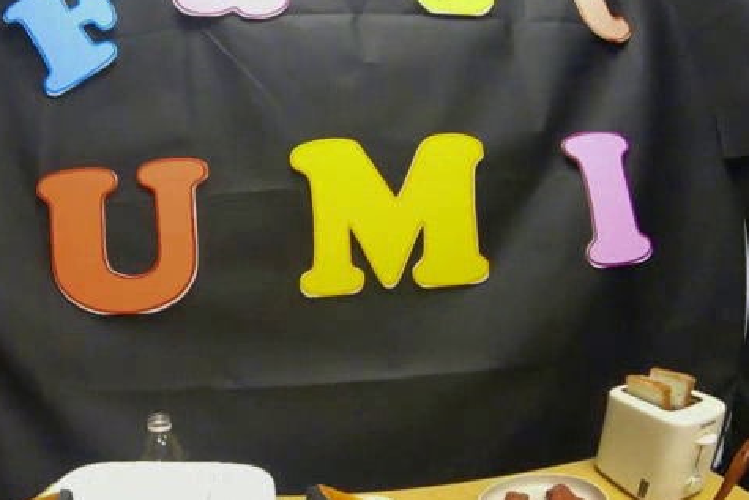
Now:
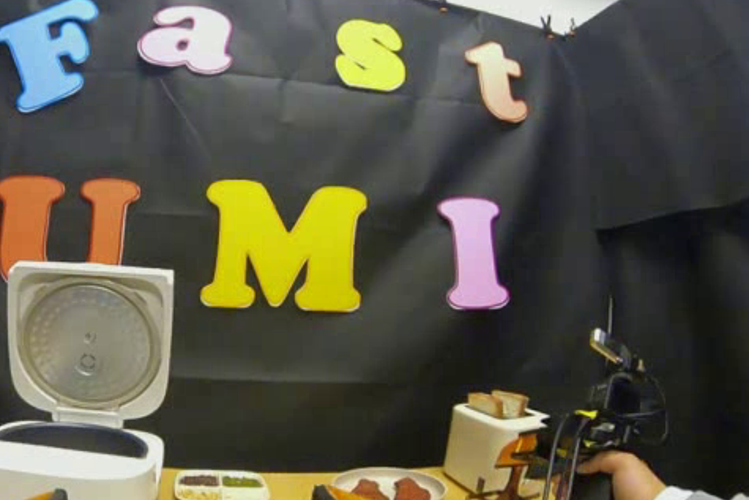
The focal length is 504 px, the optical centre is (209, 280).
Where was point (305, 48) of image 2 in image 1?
out of view
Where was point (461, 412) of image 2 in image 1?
[617, 398]
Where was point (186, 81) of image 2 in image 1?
[239, 30]
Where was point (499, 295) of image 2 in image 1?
[641, 246]
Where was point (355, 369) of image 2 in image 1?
[491, 353]
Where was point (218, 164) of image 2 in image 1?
[297, 123]
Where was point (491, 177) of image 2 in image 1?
[610, 107]
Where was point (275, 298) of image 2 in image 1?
[389, 278]
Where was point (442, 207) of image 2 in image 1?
[566, 146]
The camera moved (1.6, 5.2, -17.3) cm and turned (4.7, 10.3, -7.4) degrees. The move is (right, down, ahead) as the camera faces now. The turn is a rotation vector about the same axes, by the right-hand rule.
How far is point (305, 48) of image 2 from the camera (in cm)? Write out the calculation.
In image 1: out of view, so can't triangulate
Depth ≈ 100.3 cm
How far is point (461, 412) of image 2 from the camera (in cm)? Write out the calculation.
In image 1: (617, 398)
Lens distortion: too large to triangulate
Depth ≈ 74.5 cm
